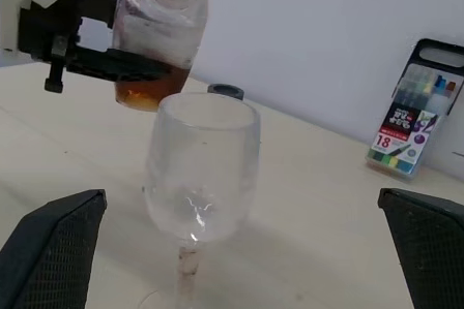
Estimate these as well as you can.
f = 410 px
Width-wise, the marker pack at (417, 109) comes in at 2.9 inches.
In real life, the marker pack at (417, 109) is about 7.6 inches long.
Comparing how far the bottle at (158, 24) and the marker pack at (417, 109) are from the camera, the farther is the marker pack.
The distance separating the marker pack at (417, 109) and the bottle at (158, 24) is roughly 17.3 inches.
